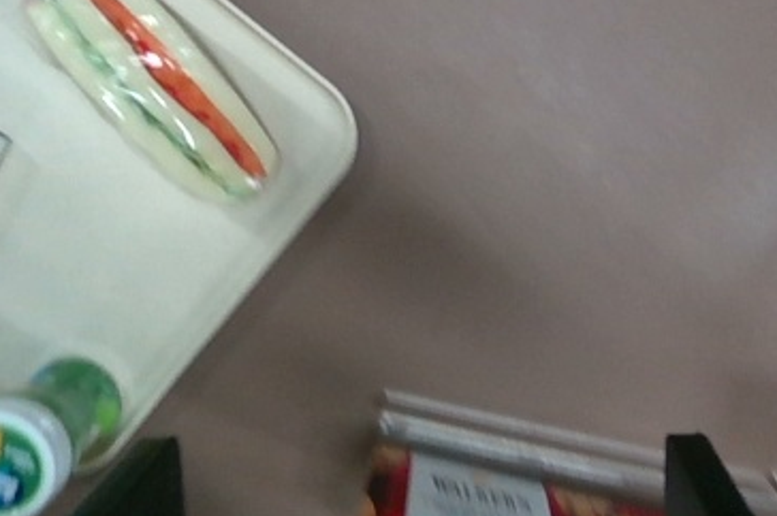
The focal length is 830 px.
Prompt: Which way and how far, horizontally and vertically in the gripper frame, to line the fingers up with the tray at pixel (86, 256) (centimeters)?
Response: 20.9 centimeters to the left / 3.7 centimeters down

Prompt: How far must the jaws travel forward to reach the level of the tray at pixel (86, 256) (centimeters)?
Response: 28.9 centimeters

